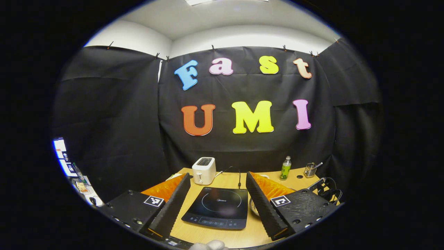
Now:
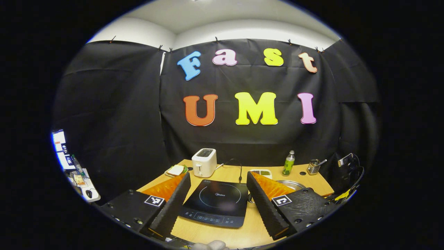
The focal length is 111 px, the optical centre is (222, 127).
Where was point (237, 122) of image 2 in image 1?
[234, 131]
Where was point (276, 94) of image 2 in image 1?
[272, 102]
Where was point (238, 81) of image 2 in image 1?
[234, 91]
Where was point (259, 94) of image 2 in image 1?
[256, 103]
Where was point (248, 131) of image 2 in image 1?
[245, 139]
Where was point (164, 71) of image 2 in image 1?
[162, 80]
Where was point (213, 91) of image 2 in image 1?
[211, 100]
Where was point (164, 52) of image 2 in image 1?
[161, 60]
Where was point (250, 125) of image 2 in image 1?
[247, 134]
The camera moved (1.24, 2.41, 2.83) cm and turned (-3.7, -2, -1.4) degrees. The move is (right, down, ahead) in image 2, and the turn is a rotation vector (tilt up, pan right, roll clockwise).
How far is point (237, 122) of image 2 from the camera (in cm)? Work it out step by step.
In image 1: (234, 131)
Lens distortion: small
Without the rotation = (234, 131) rotated by (3.7, 2, 1.4) degrees = (238, 124)
Disparity in y = 124 - 122 = 2 px, too small to triangulate
Depth ~ 87.1 cm
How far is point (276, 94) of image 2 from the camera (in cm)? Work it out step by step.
In image 1: (272, 102)
Lens distortion: too large to triangulate
Depth ~ 78.1 cm
